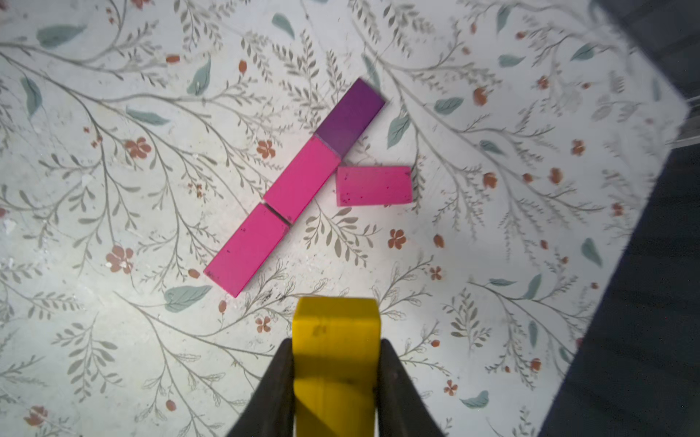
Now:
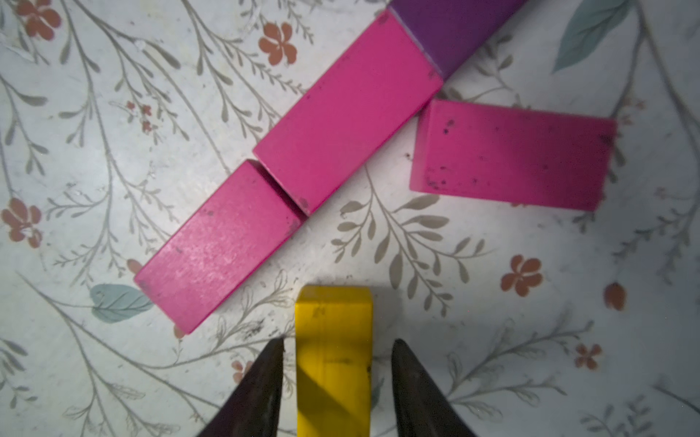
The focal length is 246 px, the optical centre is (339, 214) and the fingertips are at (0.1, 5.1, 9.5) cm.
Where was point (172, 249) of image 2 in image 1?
[225, 252]
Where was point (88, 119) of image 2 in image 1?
[165, 195]
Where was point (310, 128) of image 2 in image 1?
[288, 185]
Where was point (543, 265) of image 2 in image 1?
[404, 232]
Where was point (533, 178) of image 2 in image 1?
[384, 193]
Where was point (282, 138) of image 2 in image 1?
[275, 191]
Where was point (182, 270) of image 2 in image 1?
[230, 263]
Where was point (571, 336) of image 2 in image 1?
[426, 265]
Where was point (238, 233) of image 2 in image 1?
[259, 238]
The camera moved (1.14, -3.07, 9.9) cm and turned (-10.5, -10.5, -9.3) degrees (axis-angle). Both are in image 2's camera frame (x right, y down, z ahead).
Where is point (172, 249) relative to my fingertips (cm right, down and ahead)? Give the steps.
In image 1: (225, 252)
Lens distortion: small
With the camera's turn undone = (225, 252) rotated by (10.5, 10.5, 9.3) degrees = (276, 192)
Shift in x = 276 − 172 = 104 px
Pixels from centre = 276 − 339 = -63 px
Depth = (focal length × move right − pixels from centre × move ahead) ÷ shift = (246 × 1.14 − (-63) × 9.9) ÷ 104 = (280.44 − (-623.7)) ÷ 104 = 904.14 ÷ 104 = 8.7 cm
Right of the camera = (x − centre x) × depth ÷ focal length = (172 − 339) × 8.7 ÷ 246 = -5.9 cm
Down from the camera = (y − centre y) × depth ÷ focal length = (249 − 214) × 8.7 ÷ 246 = 1.2 cm
From the fingertips = (right, down, depth) − fingertips = (-5.9, 1.2, 8.7) − (0.1, 5.1, 9.5) = (-6.0, -3.9, -0.8) cm
Would closing now pinch that exact spot? no
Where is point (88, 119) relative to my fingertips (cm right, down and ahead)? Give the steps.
In image 1: (165, 195)
Lens distortion: small
With the camera's turn undone = (165, 195) rotated by (10.5, 10.5, 9.3) degrees = (229, 130)
Shift in x = 229 − 88 = 141 px
Pixels from centre = 229 − 339 = -110 px
Depth = (focal length × move right − pixels from centre × move ahead) ÷ shift = (246 × 1.14 − (-110) × 9.9) ÷ 141 = (280.44 − (-1089)) ÷ 141 = 1369.44 ÷ 141 = 9.7 cm
Right of the camera ≈ -9.9 cm
Down from the camera ≈ -3.5 cm
From the fingertips = (right, down, depth) − fingertips = (-9.9, -3.5, 9.7) − (0.1, 5.1, 9.5) = (-10.0, -8.6, 0.2) cm
Would closing now pinch that exact spot? no
